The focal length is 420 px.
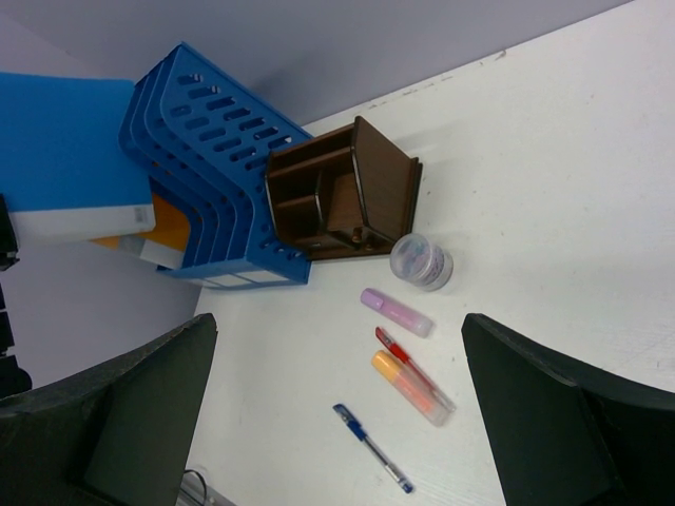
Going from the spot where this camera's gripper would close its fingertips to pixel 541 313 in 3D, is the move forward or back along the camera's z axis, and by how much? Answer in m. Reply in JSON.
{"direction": "forward", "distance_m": 0.274}

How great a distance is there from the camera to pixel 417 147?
0.621 m

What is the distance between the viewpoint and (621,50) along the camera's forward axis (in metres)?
0.457

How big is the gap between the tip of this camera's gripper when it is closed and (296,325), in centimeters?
53.6

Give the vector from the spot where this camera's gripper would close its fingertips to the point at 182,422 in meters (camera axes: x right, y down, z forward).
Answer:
(-0.044, 0.024, -0.030)

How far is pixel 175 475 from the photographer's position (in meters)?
0.114

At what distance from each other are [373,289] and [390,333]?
0.239 feet

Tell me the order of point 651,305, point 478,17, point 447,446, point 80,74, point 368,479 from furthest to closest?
point 80,74 → point 478,17 → point 368,479 → point 447,446 → point 651,305

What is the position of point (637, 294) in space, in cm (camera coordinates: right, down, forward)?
(26.7, 3.5, 37.1)

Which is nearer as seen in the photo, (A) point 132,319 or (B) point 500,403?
(B) point 500,403

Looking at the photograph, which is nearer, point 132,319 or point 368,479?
point 368,479

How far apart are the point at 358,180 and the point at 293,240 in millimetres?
185

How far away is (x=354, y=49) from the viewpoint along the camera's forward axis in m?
0.629

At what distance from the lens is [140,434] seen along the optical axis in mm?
94

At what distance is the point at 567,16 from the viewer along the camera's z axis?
1.650 ft

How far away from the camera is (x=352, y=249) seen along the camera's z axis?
607 mm

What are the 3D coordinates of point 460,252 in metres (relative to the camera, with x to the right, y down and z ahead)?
(0.145, -0.004, 0.511)

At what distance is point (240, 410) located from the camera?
2.282ft

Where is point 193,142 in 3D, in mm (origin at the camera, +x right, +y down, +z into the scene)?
(-203, -154, 561)

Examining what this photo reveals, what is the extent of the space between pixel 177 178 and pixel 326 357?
0.375 metres

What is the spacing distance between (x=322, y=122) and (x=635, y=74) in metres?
0.518

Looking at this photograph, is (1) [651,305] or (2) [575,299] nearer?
(1) [651,305]

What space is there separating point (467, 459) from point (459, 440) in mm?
20

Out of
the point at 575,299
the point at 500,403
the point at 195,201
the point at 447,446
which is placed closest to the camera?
the point at 500,403

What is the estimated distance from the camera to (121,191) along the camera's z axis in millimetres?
642

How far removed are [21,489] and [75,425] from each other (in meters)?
0.011

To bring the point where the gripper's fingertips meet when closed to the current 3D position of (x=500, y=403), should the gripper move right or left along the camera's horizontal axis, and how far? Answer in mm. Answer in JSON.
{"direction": "right", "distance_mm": 46}
